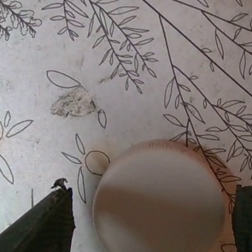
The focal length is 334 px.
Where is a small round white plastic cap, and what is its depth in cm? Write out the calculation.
Location: (158, 209)
Edge pixels: (102, 244), (215, 176)
Span in pixels = sqrt((215 - 102)^2 + (244 - 176)^2) = 132 px
Real span: about 3.8 cm
Distance from the camera = focal length * real span / span in pixels = 334 * 3.8 / 132 = 9.6 cm
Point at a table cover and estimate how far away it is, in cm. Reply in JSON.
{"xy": [1, 13], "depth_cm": 10.8}
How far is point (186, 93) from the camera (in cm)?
10.7
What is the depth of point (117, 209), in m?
0.095
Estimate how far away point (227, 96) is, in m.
0.107
